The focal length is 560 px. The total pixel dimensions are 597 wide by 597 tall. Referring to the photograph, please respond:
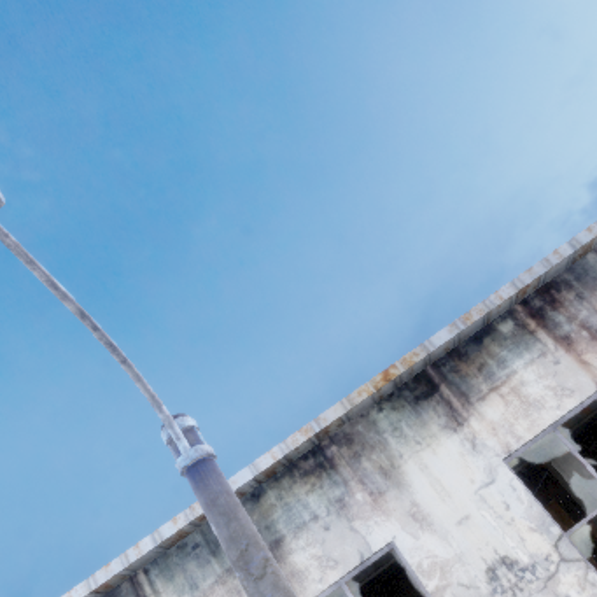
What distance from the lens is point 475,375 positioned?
27.6 ft

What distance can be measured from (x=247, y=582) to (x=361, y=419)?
5241 mm

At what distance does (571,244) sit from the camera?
28.4 feet

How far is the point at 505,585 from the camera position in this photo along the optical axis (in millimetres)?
6768

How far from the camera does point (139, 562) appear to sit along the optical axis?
809 centimetres

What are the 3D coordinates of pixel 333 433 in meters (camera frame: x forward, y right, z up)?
(8.58, 0.56, -2.17)

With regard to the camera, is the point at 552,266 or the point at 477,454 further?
the point at 552,266

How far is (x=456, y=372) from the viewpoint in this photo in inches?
336

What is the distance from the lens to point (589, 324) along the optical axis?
834 cm

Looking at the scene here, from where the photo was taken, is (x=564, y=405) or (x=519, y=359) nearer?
(x=564, y=405)

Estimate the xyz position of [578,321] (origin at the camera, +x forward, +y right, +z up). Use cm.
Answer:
(842, 440, -39)

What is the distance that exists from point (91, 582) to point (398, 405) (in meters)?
5.23

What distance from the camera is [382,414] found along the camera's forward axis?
8512 mm

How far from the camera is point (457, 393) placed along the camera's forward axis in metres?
8.36

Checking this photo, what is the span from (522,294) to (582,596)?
4522 millimetres

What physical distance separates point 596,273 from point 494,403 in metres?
2.77

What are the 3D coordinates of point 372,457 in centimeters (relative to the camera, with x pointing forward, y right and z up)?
(820, 113, -247)

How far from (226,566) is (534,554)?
14.6ft

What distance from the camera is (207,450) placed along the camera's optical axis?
4125 mm

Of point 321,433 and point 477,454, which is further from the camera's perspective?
point 321,433

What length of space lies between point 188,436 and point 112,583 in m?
5.44
